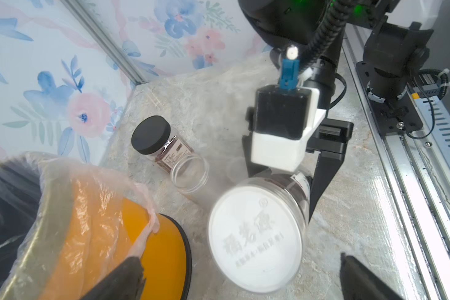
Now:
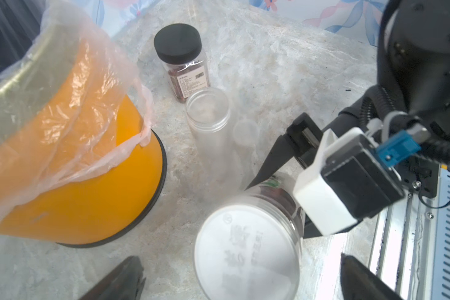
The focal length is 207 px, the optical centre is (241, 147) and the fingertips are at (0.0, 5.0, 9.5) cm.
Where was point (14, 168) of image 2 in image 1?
out of view
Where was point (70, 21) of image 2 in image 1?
[59, 173]
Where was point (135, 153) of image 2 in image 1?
[151, 241]
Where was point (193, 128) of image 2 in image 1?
[185, 194]
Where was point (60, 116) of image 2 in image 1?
[77, 246]
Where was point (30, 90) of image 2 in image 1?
[48, 239]
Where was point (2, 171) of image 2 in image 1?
out of view
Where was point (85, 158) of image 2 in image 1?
[110, 269]
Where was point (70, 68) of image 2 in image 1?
[72, 206]
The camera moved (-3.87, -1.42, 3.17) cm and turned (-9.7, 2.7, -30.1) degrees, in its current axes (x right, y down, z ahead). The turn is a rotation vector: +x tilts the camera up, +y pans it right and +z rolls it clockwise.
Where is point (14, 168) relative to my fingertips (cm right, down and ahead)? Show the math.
Same point in image 1: out of view, so can't triangulate
Estimated depth ≈ 14.7 cm
Right of the camera ≈ -16.3 cm
Down from the camera ≈ 1.4 cm
Offset = (right, down, depth) − fingertips = (-16.3, 1.4, 14.7) − (0.0, 5.0, 9.5) = (-16.3, -3.6, 5.2) cm
Between the fingers? no
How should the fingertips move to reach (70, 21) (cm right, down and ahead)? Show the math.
Same point in image 1: (59, 173)
Lens distortion: small, but non-square pixels can throw off triangulation
Estimated depth ≈ 17.3 cm
Right of the camera ≈ -14.4 cm
Down from the camera ≈ -9.9 cm
Offset = (right, down, depth) − fingertips = (-14.4, -9.9, 17.3) − (0.0, 5.0, 9.5) = (-14.4, -14.9, 7.8) cm
Between the fingers? no
